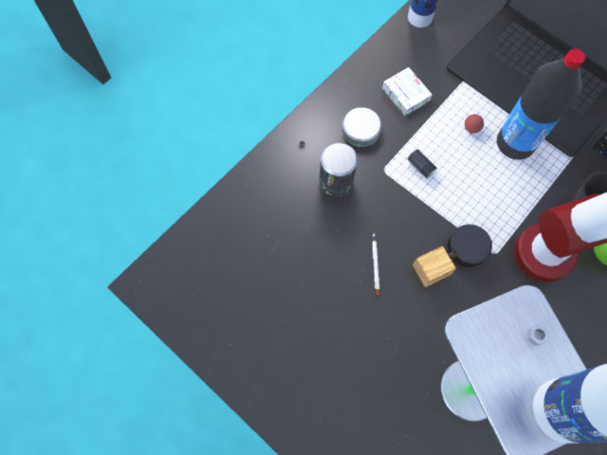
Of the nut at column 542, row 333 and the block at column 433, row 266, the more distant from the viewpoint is the block.
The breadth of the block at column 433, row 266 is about 6.7cm.
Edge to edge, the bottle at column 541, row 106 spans 8.3cm.
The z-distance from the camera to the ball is 131.3cm.
